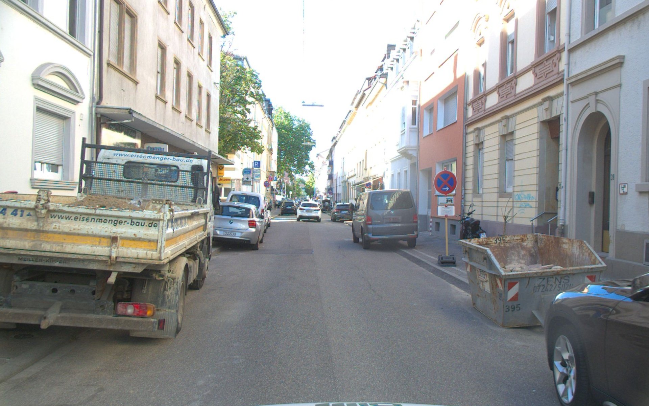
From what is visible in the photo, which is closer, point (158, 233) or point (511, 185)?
point (158, 233)

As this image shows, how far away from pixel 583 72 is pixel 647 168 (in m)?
2.97

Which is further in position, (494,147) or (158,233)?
(494,147)

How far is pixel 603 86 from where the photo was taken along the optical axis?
444 inches

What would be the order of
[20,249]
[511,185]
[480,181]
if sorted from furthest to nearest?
[480,181], [511,185], [20,249]

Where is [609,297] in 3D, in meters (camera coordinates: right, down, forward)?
(1.96, 0.65, 3.82)

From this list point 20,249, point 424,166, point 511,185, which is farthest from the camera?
point 424,166

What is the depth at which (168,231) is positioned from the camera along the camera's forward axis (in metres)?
4.77

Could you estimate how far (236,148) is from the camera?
45.4m

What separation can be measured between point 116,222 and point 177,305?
153 centimetres

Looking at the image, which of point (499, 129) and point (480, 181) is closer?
point (499, 129)

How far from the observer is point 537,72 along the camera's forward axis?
14.4 meters

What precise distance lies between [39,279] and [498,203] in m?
14.5

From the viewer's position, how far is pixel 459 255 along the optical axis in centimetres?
1594

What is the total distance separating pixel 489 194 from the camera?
1809 centimetres

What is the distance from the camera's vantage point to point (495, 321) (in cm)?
753

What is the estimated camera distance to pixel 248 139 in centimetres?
4471

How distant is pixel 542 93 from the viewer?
1418cm

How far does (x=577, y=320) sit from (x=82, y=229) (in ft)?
13.5

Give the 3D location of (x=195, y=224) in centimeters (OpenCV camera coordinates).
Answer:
(-163, 29, 664)

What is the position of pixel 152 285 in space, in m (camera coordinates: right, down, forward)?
(-1.93, 0.88, 5.93)

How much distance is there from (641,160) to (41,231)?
32.3 feet

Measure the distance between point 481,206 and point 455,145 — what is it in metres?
3.76
